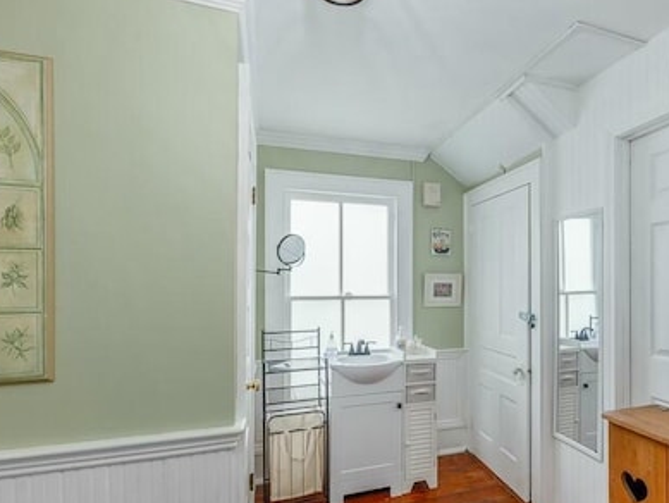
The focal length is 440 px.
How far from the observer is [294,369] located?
2985 millimetres

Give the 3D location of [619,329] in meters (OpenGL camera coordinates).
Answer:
(1.38, -0.38, -1.87)

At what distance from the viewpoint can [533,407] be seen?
2424 mm

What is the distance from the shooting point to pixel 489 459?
9.78 ft

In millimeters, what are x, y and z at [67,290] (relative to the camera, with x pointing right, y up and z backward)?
(-840, -137, -1604)

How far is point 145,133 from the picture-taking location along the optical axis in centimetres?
169

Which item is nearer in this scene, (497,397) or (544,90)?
(544,90)

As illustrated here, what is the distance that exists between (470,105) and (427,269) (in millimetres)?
1306

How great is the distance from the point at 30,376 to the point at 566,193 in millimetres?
2493

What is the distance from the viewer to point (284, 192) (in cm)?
324

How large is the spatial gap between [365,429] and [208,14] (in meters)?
2.32

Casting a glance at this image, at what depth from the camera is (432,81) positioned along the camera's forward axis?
93.5 inches

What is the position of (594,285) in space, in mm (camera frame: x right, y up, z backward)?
(1364, -173, -2067)

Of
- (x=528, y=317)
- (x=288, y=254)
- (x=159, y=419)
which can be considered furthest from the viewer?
(x=288, y=254)

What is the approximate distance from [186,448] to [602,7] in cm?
229

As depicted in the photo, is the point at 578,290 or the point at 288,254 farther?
the point at 288,254

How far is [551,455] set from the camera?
2.28 m

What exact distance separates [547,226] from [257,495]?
250cm

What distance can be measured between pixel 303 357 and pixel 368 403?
0.63 meters

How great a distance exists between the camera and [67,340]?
1590 millimetres

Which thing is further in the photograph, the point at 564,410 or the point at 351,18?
the point at 564,410

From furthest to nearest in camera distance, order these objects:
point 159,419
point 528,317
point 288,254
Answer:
1. point 288,254
2. point 528,317
3. point 159,419

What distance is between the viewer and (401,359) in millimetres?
2856
